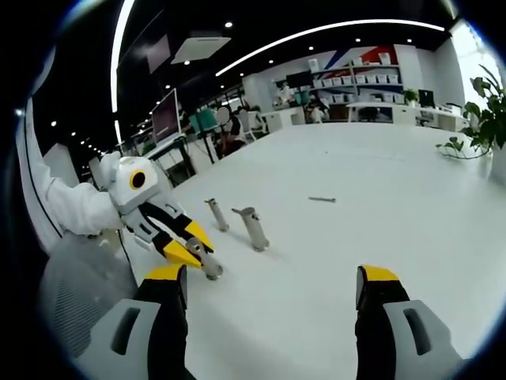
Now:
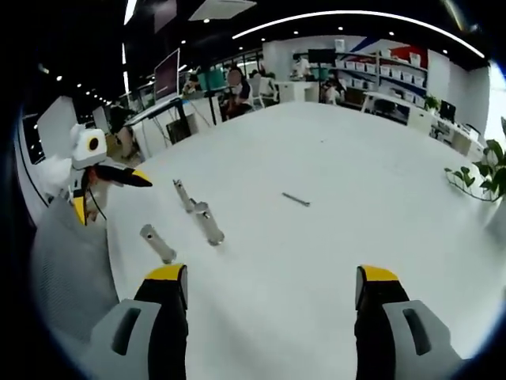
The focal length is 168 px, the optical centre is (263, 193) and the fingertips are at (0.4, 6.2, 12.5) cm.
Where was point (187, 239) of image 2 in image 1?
[230, 251]
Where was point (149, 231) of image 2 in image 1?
[197, 242]
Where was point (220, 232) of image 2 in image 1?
[264, 238]
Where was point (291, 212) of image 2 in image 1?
[321, 210]
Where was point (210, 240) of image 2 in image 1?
[256, 246]
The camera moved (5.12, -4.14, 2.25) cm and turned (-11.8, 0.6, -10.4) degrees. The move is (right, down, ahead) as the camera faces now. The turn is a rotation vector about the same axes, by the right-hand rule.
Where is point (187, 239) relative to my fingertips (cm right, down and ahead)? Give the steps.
In image 1: (230, 251)
Lens distortion: too large to triangulate
Depth ≈ 23.0 cm
Right of the camera ≈ -11.6 cm
Down from the camera ≈ 7.1 cm
From the fingertips = (right, down, depth) − fingertips = (-11.6, 7.1, 23.0) − (0.4, 6.2, 12.5) = (-12.0, 0.9, 10.5) cm
Would the fingertips close on that exact spot? no
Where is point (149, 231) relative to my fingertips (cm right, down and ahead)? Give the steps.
In image 1: (197, 242)
Lens distortion: too large to triangulate
Depth ≈ 16.3 cm
Right of the camera ≈ -13.7 cm
Down from the camera ≈ 4.6 cm
From the fingertips = (right, down, depth) − fingertips = (-13.7, 4.6, 16.3) − (0.4, 6.2, 12.5) = (-14.1, -1.6, 3.8) cm
Would the fingertips close on that exact spot? no
